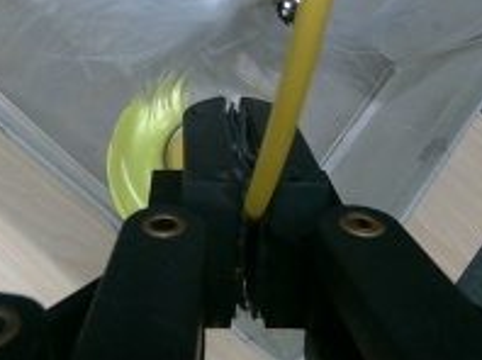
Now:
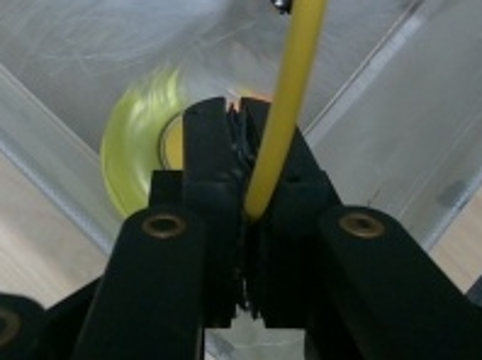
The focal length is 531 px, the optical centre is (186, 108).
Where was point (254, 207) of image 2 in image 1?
on the gripper
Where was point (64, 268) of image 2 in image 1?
hidden
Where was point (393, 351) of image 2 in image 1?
on the gripper
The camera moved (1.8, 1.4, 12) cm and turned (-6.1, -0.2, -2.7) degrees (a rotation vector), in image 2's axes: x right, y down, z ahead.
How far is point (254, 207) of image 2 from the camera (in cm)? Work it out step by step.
Same point in image 1: it moves with the camera, so can't triangulate
Depth: about 8.4 cm
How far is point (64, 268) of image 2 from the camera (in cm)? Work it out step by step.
Same point in image 1: hidden, so can't triangulate
Depth: about 36.6 cm
